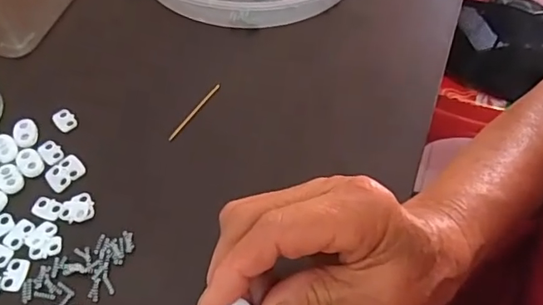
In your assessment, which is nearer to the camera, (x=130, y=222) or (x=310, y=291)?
(x=310, y=291)

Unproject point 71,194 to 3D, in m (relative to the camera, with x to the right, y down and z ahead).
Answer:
(-0.128, 0.026, 0.327)

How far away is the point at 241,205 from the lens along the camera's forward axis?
237 millimetres

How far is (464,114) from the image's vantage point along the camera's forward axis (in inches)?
31.60

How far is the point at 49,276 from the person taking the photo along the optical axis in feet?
0.98

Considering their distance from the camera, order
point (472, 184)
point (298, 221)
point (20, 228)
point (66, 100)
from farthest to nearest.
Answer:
point (66, 100)
point (20, 228)
point (472, 184)
point (298, 221)

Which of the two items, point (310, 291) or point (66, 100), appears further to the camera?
point (66, 100)

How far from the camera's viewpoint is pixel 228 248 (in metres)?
0.23

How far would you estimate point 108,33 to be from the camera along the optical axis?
0.40 meters

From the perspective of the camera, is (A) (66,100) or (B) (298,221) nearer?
(B) (298,221)

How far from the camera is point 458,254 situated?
0.25m

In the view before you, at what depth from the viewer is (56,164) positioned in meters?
0.34

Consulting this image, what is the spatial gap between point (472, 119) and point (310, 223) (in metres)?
0.66

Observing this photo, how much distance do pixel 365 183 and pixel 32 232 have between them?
0.688ft

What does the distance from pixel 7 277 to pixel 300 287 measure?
180 millimetres

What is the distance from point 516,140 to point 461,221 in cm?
7.9

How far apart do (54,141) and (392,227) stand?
0.24 m

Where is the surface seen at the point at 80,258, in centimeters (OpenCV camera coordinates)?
(-11.3, 6.2, 30.3)

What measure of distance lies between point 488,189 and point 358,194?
0.334ft

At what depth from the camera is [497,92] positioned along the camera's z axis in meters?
0.76

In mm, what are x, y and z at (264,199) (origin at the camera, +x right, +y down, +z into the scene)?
(-3, 21, 235)

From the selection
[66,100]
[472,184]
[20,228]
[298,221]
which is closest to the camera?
[298,221]

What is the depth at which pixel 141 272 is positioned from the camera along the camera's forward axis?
0.30 m
